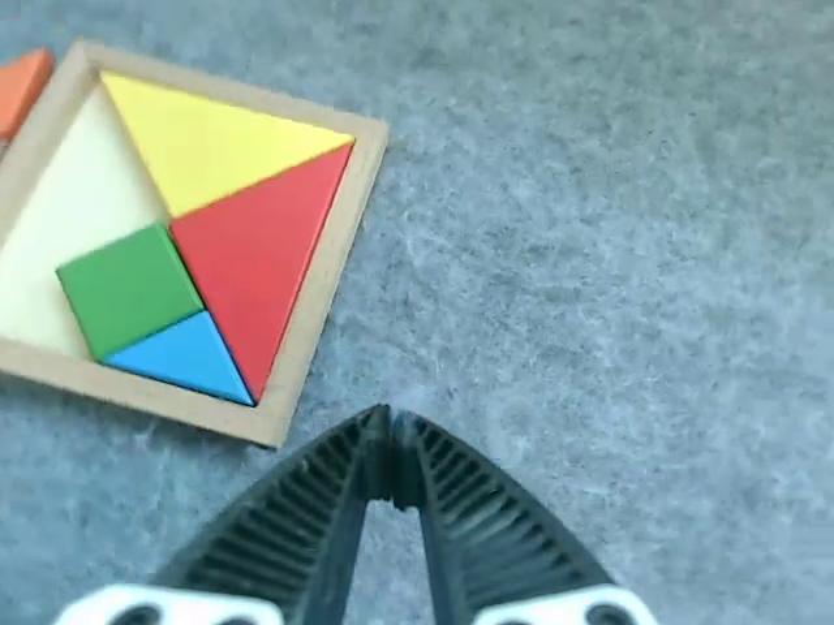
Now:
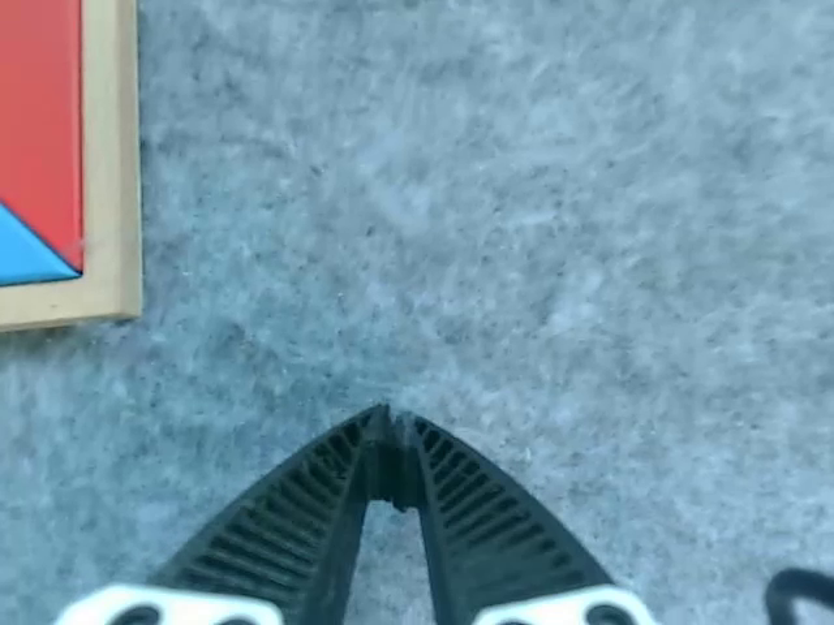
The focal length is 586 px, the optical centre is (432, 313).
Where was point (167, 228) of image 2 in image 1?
[325, 391]
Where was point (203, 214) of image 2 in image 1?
[355, 390]
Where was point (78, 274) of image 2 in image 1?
[254, 404]
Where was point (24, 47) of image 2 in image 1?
[276, 222]
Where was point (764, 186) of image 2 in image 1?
[756, 530]
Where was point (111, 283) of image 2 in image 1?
[275, 421]
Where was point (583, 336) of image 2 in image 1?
hidden
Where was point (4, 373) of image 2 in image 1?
[155, 452]
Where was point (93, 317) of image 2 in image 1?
[252, 441]
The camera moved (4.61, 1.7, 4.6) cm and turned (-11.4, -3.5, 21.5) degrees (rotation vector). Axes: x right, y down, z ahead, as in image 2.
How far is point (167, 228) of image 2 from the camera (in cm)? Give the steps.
Match in image 1: (325, 391)
Lens distortion: small
Without the rotation = (325, 391) rotated by (11.4, 3.5, -21.5) degrees = (376, 303)
Shift in x = 376 - 167 = 209 px
Pixels from centre = 376 - 432 = -56 px
Depth = (focal length × move right - pixels from centre × move ahead) / shift = (586 × 4.61 - (-56) × 4.6) / 209 = (2701.46 - (-257.6)) / 209 = 2959.06 / 209 = 14.2 cm
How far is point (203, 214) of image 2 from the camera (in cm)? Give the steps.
Match in image 1: (355, 390)
Lens distortion: small
Without the rotation = (355, 390) rotated by (11.4, 3.5, -21.5) degrees = (403, 291)
Shift in x = 403 - 203 = 200 px
Pixels from centre = 403 - 432 = -29 px
Depth = (focal length × move right - pixels from centre × move ahead) / shift = (586 × 4.61 - (-29) × 4.6) / 200 = (2701.46 - (-133.4)) / 200 = 2834.86 / 200 = 14.2 cm
